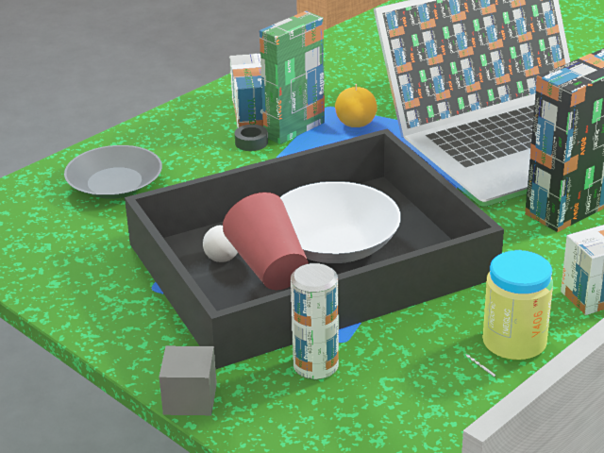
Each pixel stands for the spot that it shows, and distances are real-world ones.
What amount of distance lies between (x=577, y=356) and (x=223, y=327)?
1.597 ft

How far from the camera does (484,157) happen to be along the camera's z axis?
1.89m

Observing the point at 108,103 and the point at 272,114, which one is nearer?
the point at 272,114

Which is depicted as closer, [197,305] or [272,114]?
[197,305]

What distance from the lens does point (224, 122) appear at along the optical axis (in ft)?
6.64

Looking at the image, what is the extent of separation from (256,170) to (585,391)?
28.25 inches

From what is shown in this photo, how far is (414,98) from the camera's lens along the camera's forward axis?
1950 millimetres

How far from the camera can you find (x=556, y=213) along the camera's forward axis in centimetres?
172.6

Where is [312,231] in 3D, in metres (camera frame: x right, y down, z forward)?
(0.015, 0.007, 1.739)

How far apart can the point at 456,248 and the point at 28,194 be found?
649 mm

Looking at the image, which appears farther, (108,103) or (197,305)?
(108,103)

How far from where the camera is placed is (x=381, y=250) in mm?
1705

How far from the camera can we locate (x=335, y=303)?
1442 millimetres

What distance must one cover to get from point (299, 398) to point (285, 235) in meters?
0.22

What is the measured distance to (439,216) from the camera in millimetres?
1739

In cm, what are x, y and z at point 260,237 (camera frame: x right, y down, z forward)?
(-5.0, 1.3, 156.8)

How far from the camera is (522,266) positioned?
1.48 m
